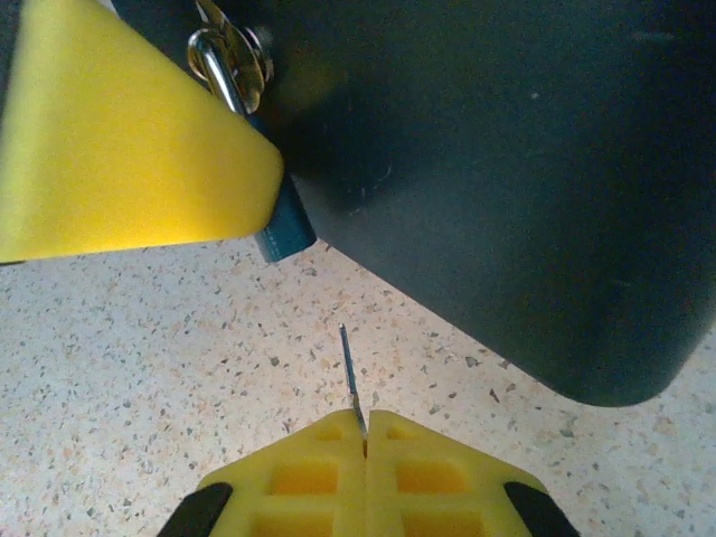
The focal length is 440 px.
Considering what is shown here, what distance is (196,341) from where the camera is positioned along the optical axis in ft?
0.589

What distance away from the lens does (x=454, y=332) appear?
140mm

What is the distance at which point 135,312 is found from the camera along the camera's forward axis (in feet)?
0.660

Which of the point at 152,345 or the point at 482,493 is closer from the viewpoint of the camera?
the point at 482,493

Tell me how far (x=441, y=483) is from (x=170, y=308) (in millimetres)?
156

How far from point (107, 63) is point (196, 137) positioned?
0.52 inches

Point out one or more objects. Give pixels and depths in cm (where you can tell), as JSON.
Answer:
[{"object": "padlock", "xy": [288, 232], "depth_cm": 7.7}, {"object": "key", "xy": [349, 375]}]

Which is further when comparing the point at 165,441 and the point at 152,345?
the point at 152,345

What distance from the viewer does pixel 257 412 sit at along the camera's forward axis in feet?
0.508

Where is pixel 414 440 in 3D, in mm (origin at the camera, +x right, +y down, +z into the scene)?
(10, 30, 77)

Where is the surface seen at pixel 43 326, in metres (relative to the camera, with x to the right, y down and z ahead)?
(-0.163, 0.027, 0.223)

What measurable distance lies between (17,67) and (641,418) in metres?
0.141

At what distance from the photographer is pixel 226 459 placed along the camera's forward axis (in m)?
0.152

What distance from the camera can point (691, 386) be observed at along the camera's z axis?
0.111 metres

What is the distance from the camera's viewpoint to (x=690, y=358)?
0.113 meters

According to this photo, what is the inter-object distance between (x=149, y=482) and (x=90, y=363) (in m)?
0.070

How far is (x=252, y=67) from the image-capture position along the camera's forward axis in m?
0.081

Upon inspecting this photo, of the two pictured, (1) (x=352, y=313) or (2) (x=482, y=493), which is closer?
(2) (x=482, y=493)
